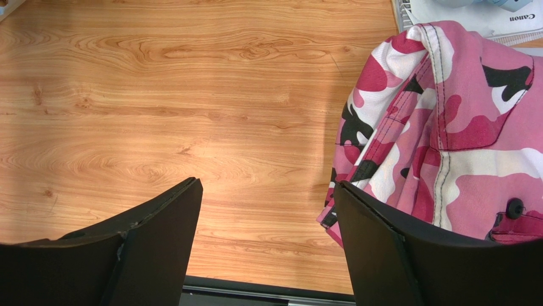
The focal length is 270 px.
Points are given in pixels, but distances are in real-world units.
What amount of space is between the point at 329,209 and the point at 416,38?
7.68 inches

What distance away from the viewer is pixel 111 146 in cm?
45.9

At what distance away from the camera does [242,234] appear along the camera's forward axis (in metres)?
0.436

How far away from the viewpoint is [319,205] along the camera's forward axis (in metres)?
0.419

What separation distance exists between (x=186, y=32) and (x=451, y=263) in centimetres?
46.8

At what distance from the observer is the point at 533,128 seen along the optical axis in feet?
0.830

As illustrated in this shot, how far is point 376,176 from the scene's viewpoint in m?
0.289

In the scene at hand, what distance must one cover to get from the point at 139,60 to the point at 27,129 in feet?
0.794

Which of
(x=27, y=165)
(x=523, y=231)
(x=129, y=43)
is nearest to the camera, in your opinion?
(x=523, y=231)

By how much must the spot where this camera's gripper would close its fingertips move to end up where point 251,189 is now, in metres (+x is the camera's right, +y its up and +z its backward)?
(-0.025, -0.041, -0.282)

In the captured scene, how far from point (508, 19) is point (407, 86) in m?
0.236

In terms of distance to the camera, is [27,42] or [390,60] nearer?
[390,60]

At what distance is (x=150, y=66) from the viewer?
0.445 metres

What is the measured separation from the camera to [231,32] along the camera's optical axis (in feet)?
1.400

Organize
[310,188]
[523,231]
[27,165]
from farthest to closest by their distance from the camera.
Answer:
[27,165], [310,188], [523,231]

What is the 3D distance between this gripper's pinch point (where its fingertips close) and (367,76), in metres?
0.194

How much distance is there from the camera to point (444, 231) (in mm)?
80

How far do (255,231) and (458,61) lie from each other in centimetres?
34.0

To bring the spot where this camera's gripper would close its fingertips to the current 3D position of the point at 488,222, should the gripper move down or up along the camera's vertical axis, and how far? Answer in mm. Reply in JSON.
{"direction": "down", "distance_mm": 43}

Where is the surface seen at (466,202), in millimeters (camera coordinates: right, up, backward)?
(168, -43, -229)

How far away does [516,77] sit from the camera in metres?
0.243

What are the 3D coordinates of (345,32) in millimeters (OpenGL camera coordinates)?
(116, 178, -405)

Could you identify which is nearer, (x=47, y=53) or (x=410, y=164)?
(x=410, y=164)

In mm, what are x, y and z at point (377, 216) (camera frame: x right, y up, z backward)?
(37, -22, -92)

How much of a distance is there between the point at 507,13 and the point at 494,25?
2.2 cm

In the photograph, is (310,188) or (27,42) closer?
(310,188)

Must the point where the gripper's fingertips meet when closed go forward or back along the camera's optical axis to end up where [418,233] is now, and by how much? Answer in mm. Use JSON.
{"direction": "back", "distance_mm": 73}
